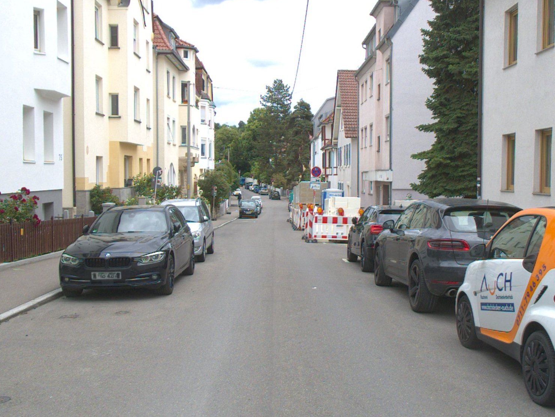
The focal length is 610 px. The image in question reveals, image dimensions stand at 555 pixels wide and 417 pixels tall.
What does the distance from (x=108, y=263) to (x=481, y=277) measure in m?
5.74

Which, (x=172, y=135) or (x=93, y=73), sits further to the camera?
(x=172, y=135)

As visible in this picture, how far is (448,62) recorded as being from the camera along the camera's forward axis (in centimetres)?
2255

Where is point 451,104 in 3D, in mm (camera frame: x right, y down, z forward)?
(6628, -3748, 22927)

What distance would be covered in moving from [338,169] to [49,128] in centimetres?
3795

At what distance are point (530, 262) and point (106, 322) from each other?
5278mm

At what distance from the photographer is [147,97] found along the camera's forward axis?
35.7m

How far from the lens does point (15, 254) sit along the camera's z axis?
1328cm

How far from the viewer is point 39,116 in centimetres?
1903

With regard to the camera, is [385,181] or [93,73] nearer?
[93,73]

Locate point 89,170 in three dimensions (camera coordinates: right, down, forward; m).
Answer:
(-8.10, -1.57, 26.27)

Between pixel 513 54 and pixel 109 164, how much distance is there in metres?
20.3

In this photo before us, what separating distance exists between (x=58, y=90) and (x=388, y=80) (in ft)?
60.3

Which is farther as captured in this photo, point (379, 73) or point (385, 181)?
point (379, 73)

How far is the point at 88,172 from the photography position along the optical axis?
2627 centimetres

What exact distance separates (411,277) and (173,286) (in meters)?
3.84

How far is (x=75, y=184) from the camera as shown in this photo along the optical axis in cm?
2594

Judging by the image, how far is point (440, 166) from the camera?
23.2 m

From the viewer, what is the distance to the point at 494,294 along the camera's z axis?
6059 mm

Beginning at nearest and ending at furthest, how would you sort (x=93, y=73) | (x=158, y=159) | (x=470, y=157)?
(x=470, y=157) → (x=93, y=73) → (x=158, y=159)

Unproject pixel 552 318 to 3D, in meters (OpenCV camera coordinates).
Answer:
(2.20, 0.83, 4.81)

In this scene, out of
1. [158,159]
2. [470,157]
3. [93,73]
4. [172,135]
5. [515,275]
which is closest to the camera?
[515,275]

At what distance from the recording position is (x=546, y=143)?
13.2 meters
